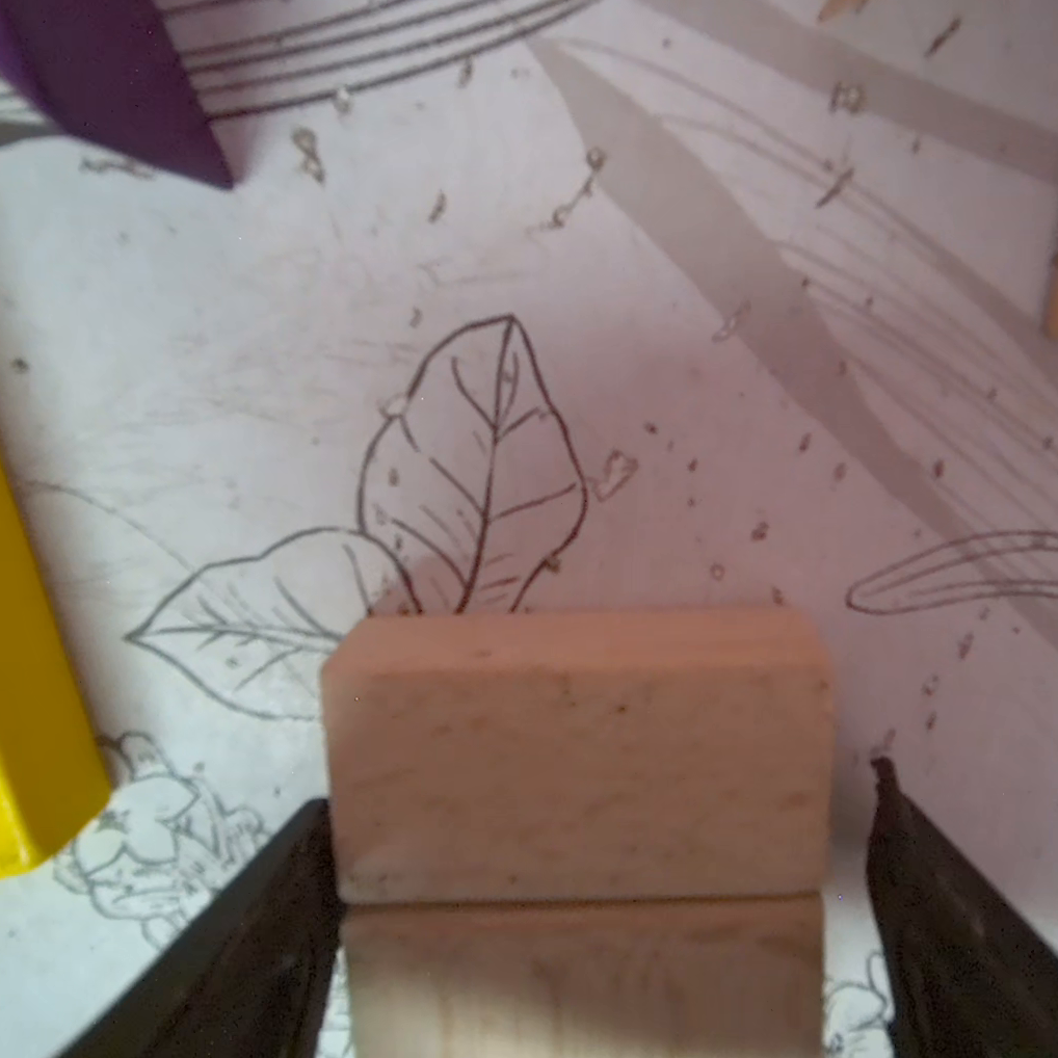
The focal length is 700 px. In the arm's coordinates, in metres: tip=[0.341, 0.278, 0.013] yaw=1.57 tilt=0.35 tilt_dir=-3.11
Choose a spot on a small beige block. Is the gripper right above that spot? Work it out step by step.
Small beige block: pixel (554, 755)
Where the gripper would land: (608, 841)
Offset right in the image ≈ -0.006 m
Offset up in the image ≈ 0.018 m
Image right, in the arm's axes = (cos(yaw), sin(yaw)) = (cos(1.57), sin(1.57)) = (0.001, 1.000)
Image up, in the arm's axes = (-sin(yaw), cos(yaw)) = (-1.000, 0.001)
Move = offset right · image right + offset up · image up = -0.006 · (0.001, 1.000) + 0.018 · (-1.000, 0.001) = (-0.018, -0.006) m
Target = tip + move = (0.341, 0.278) + (-0.018, -0.006) = (0.323, 0.272) m
Length of the move = √((-0.018)² + (-0.006)²) = 0.019 m
Lined up (within 0.02 m)? 0.019 < 0.02, so yes
